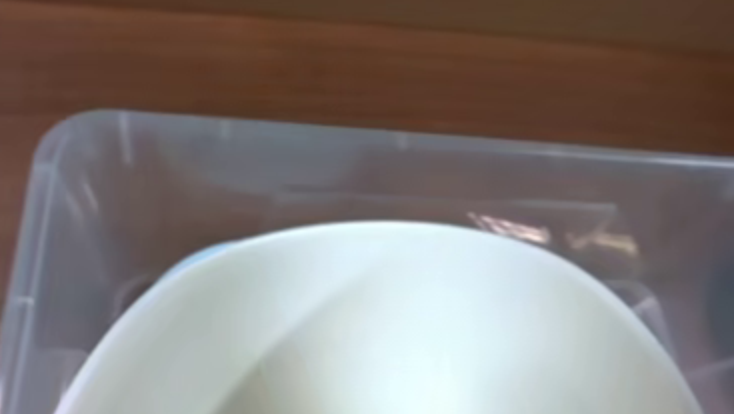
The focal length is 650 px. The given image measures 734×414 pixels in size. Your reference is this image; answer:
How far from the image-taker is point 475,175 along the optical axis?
32.5cm

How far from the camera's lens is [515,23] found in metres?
0.54

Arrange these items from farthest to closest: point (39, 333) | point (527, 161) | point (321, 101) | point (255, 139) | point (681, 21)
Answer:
1. point (681, 21)
2. point (321, 101)
3. point (527, 161)
4. point (255, 139)
5. point (39, 333)

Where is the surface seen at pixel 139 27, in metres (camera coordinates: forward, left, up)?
(0.480, 0.166, 0.131)

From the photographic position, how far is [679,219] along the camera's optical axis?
37.6cm

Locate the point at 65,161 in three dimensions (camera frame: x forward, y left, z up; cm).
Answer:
(26.6, 12.2, 1.8)

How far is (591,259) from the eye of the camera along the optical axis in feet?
1.34

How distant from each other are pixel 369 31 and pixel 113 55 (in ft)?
0.64

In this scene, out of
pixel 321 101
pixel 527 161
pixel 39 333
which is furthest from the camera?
pixel 321 101

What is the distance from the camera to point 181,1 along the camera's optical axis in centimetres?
48.6

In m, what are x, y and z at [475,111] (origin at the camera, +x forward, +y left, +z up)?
(0.505, -0.084, 0.074)

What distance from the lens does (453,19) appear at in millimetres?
531

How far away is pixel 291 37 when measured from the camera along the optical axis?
0.51 m

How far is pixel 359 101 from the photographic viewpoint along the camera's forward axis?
48.6 cm

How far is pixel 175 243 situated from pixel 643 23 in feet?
1.44

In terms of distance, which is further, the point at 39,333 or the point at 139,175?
the point at 139,175

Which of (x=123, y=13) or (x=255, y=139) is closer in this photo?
(x=255, y=139)

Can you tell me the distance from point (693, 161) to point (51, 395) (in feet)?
1.04

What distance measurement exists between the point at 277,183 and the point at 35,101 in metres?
0.21

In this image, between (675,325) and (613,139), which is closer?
(675,325)

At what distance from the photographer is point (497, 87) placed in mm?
523

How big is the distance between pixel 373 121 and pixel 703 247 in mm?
238

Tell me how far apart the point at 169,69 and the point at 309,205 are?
0.20 m
